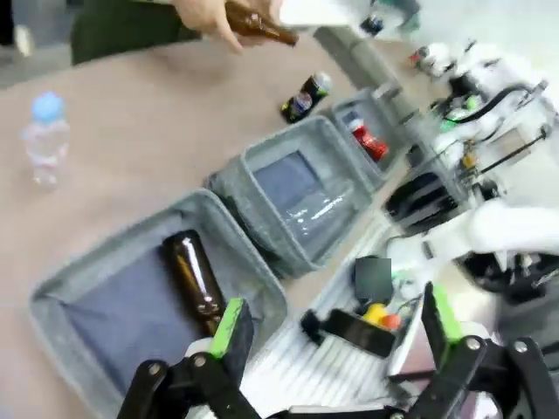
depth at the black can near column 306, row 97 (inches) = 26
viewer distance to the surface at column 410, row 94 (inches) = 65
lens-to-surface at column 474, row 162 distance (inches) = 77
